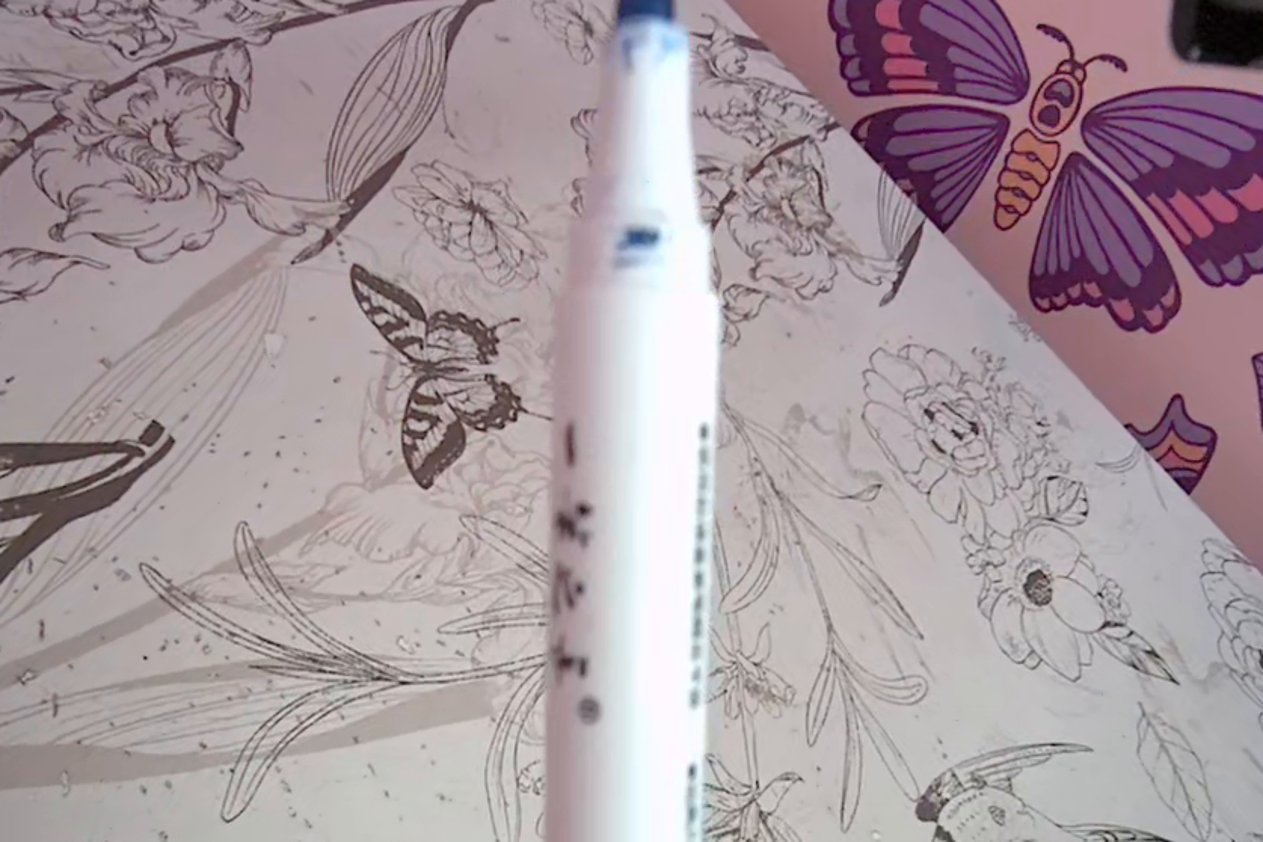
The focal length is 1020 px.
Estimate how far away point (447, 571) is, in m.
0.33
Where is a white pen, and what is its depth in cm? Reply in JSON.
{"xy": [640, 322], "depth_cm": 7.6}
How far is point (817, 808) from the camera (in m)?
0.34
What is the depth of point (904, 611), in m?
0.42
